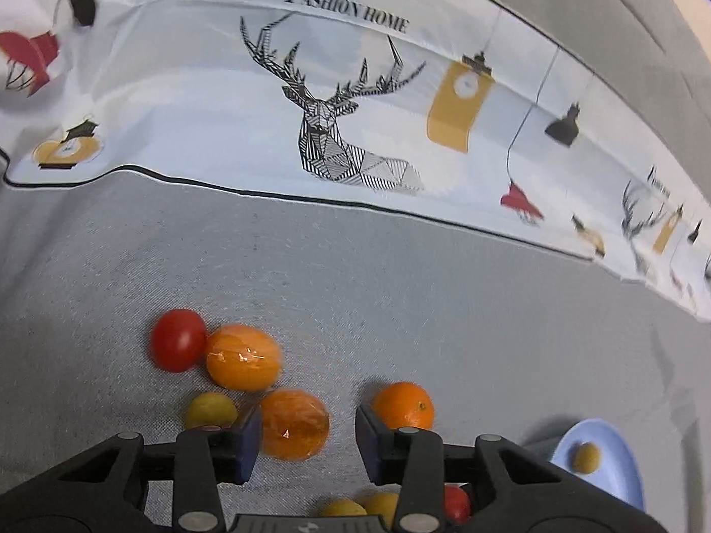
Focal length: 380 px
To slide the red tomato at pixel (179, 333) to the horizontal centre of the photo, which way should it move, left or right? Right.
If you pull the orange at pixel (243, 358) toward the centre of the photo, on which side of it are you, left or right? Right.
If the image centre were the origin and the x-axis pointed left, would the red tomato at pixel (179, 333)'s x value be positive or negative? Positive.
If the blue plate at pixel (617, 477) swapped spots with whatever lies at the centre of the frame, would the blue plate at pixel (617, 477) head left or right? Left.
